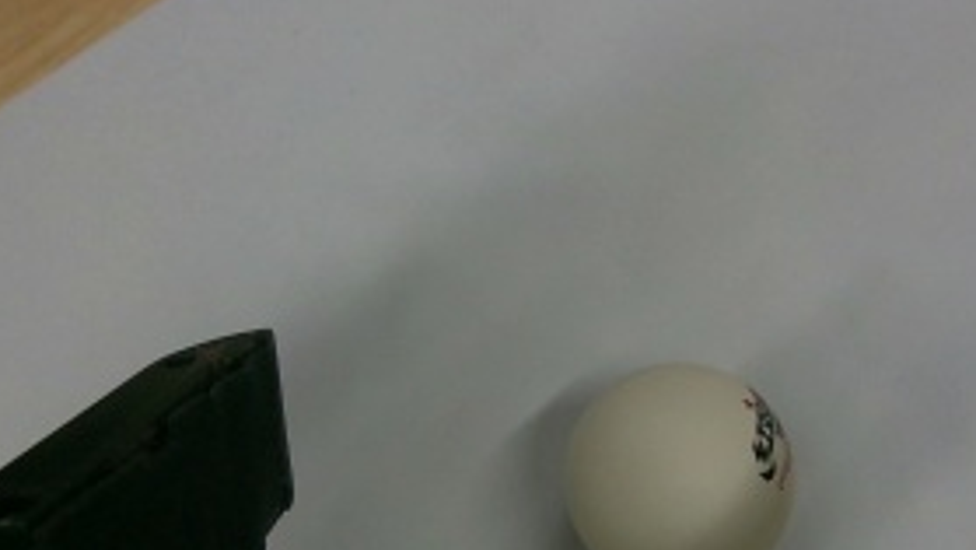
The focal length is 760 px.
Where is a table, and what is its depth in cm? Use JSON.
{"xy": [897, 124], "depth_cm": 17.8}
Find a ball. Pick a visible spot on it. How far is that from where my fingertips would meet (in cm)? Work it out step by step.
Where the fingertips would meet: at (652, 383), depth ≈ 11.4 cm
Ball: at (680, 478), depth ≈ 11.8 cm
Forward = object depth - fingertip depth = 11.8 - 11.4 = 0.4 cm
Right of the fingertips ≈ 0.5 cm
Down from the fingertips ≈ 1.5 cm
Total distance = √(forward² + right² + down²) = √(0.4² + 0.5² + 1.5²) = 1.6 cm
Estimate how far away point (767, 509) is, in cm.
12.0
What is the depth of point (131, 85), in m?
0.188
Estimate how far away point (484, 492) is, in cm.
15.4
